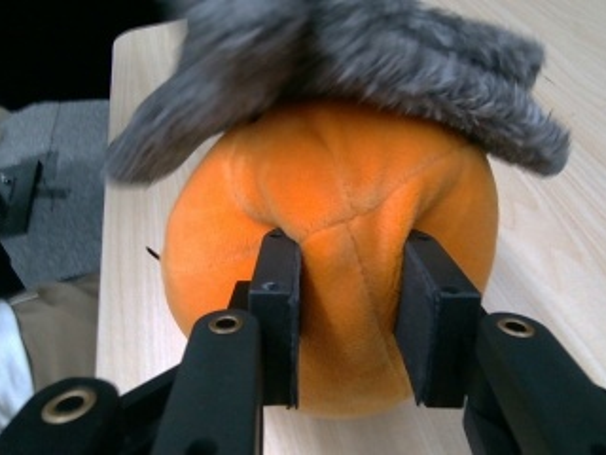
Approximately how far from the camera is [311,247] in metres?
0.087

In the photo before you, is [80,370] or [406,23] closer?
[406,23]

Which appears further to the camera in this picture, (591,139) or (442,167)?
(591,139)

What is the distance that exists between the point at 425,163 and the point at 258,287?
49mm

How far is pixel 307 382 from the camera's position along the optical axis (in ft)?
0.322

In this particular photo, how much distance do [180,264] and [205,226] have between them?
0.014 m

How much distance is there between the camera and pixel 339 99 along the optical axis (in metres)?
0.098

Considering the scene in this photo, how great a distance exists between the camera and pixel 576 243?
0.743 feet

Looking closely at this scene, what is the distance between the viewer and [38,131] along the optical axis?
144.1cm

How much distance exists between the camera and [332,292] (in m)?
0.089

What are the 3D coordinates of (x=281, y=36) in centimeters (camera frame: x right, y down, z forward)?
(-0.4, -3.8, 8.1)

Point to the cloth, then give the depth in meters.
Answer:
(394,48), 0.087 meters

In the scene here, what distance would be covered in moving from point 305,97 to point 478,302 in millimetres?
58

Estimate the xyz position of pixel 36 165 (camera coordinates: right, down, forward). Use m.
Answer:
(-0.848, -0.196, 1.307)

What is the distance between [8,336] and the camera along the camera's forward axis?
283 millimetres

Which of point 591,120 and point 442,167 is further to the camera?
point 591,120

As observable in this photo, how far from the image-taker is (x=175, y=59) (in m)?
0.379

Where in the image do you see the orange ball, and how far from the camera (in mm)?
[330, 190], 89 mm

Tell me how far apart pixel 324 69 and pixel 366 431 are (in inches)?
5.97
